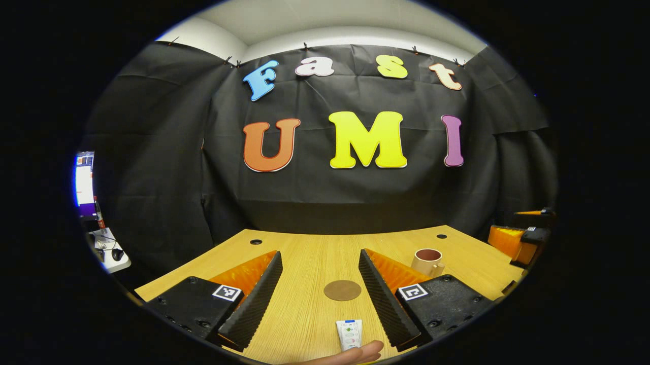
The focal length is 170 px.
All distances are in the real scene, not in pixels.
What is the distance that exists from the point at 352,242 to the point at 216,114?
920mm

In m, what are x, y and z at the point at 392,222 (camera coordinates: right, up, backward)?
(0.333, -0.196, -0.708)

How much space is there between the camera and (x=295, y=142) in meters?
0.683

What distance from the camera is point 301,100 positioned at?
680 mm

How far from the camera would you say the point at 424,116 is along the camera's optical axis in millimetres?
633

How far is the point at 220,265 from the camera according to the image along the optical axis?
0.375 metres

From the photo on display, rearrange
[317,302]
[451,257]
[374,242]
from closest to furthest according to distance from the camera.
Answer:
1. [317,302]
2. [451,257]
3. [374,242]

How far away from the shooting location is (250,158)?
672 millimetres

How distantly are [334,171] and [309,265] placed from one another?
0.436 meters

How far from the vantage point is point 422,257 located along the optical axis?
1.113ft

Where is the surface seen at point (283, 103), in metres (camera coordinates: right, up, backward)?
(-0.195, 0.460, -0.679)

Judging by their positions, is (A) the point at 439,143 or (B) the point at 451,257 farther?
(A) the point at 439,143

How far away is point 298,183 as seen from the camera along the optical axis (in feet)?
2.248

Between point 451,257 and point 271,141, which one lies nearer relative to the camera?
point 451,257

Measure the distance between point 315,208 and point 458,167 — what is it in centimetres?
79.1

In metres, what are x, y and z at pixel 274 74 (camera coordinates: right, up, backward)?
(-0.270, 0.708, -0.667)

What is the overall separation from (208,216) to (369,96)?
3.339 feet

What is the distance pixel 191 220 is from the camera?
0.520 meters

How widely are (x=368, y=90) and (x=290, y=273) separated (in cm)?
92.6

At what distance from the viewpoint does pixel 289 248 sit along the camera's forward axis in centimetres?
56.7

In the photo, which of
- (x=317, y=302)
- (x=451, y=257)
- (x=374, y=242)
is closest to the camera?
(x=317, y=302)

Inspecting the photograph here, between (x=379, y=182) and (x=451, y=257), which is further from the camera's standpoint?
(x=379, y=182)

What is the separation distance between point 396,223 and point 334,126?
1.945 ft
